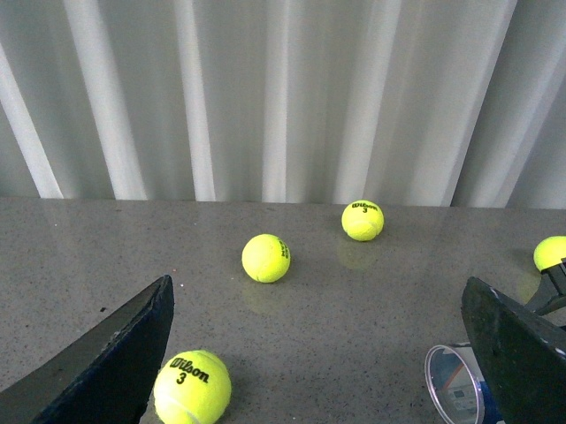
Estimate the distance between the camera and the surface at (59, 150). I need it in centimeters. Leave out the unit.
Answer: 64
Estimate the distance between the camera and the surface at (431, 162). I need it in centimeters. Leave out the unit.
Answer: 67
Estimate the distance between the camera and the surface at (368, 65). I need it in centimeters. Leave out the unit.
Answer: 58
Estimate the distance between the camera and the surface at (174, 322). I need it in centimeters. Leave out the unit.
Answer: 43
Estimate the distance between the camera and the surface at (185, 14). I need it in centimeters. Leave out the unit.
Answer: 51
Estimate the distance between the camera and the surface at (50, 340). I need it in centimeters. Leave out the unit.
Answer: 40
